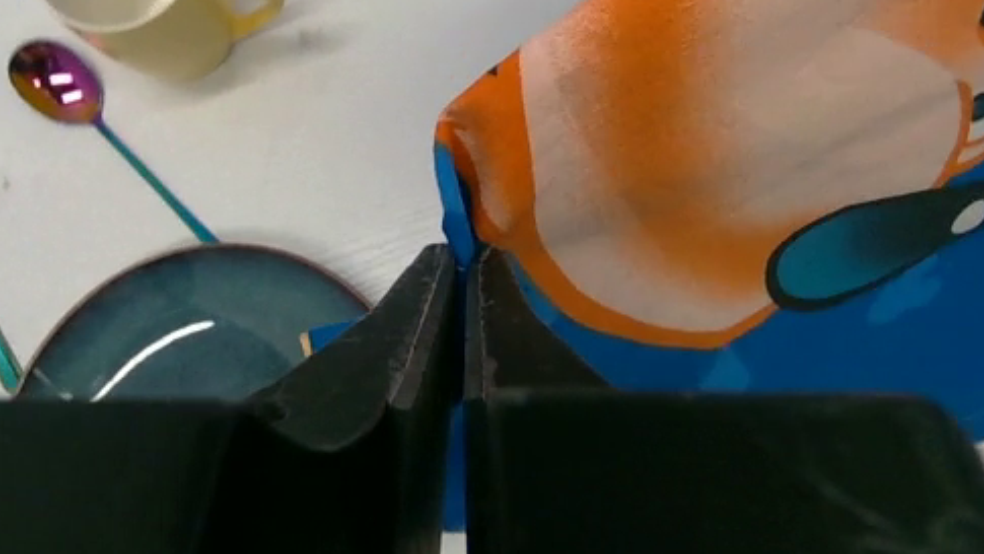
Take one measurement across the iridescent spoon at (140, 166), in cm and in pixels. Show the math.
True span ≈ 15.5 cm
Edge pixels: (21, 47), (216, 242)
Span in pixels = √((216 - 21)² + (242 - 47)²) = 276 px
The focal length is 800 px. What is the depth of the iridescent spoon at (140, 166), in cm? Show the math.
Distance from the camera = focal length × true span / span in pixels = 800 × 15.5 / 276 = 44.9 cm
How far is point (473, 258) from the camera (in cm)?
13.5
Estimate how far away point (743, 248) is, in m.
0.193
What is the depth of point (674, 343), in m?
0.203
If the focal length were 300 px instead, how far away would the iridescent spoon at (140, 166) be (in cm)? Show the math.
Distance from the camera = focal length × true span / span in pixels = 300 × 15.5 / 276 = 16.8 cm
